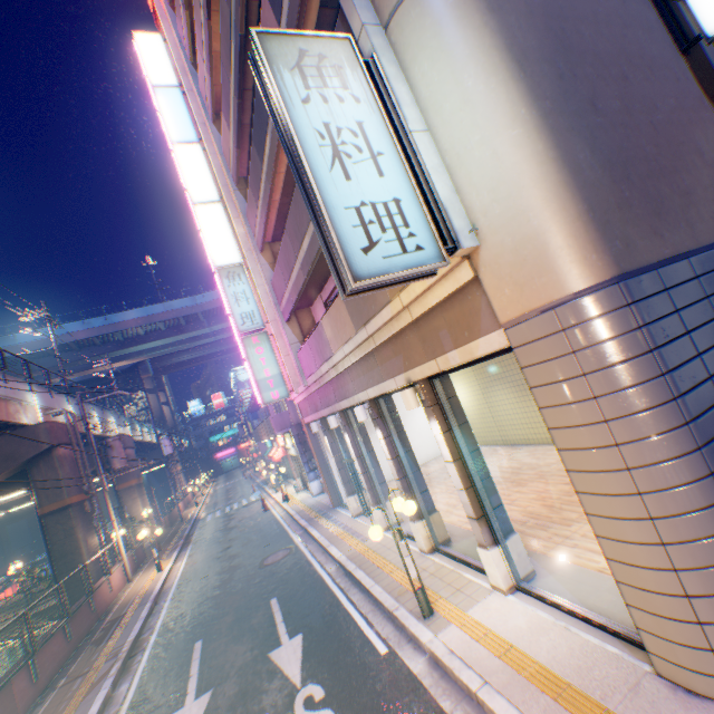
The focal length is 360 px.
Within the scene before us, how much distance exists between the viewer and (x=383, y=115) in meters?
4.59

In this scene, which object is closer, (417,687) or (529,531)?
(417,687)

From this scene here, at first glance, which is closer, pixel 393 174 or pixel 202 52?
pixel 393 174

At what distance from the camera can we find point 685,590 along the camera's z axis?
376 centimetres

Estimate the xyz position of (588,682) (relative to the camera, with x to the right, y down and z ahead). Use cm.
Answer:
(289, 406, 445)

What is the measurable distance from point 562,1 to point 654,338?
5.10 meters

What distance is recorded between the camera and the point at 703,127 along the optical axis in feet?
18.6

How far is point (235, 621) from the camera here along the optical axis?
32.9 ft

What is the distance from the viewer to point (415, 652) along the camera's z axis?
632 cm

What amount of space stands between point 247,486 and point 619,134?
1738 inches

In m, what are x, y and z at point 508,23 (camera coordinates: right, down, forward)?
(1.93, -4.25, 4.55)

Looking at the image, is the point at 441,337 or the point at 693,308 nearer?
the point at 693,308

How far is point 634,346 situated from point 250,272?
16.7 m

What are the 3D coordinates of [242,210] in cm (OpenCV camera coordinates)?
(-478, -613, 1491)

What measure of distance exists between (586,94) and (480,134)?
176 centimetres

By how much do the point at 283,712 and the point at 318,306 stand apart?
452 inches

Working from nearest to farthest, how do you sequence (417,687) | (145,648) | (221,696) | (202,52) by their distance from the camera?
(417,687) → (221,696) → (145,648) → (202,52)

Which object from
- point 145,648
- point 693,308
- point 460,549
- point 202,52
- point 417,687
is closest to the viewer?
point 693,308

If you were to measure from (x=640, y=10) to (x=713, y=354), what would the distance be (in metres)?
6.05

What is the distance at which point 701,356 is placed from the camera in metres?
4.13

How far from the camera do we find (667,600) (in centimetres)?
388

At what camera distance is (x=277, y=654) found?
783 centimetres

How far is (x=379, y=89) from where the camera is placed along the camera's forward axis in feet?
16.0
